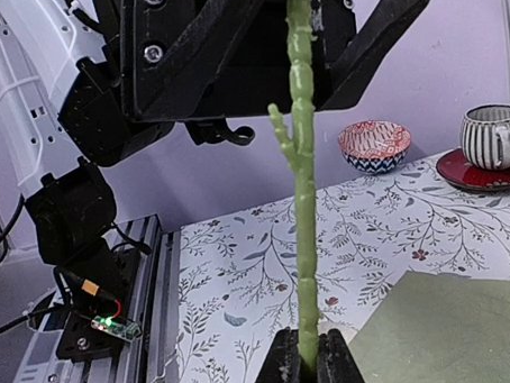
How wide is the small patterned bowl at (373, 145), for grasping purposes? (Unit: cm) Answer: 10.5 cm
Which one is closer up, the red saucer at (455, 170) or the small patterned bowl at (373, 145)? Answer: The red saucer
